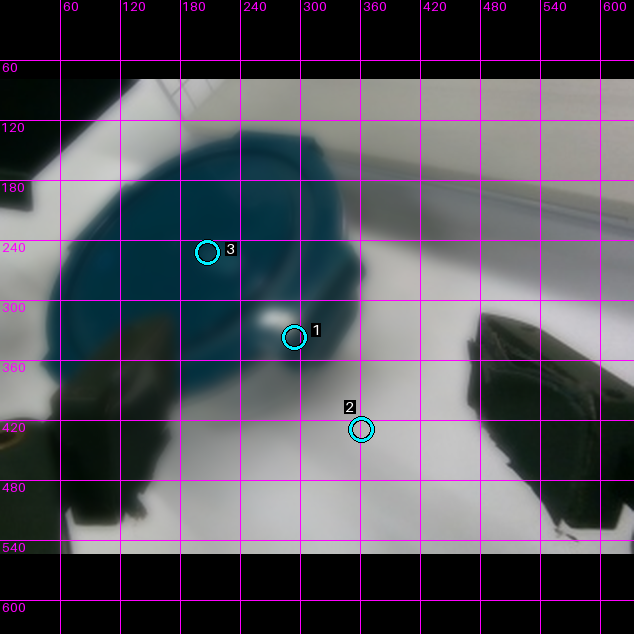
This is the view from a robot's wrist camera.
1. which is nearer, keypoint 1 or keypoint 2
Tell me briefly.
Closer: keypoint 1
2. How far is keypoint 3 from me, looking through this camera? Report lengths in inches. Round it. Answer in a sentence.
The depth is 7 in.
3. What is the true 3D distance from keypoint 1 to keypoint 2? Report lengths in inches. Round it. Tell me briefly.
3 in
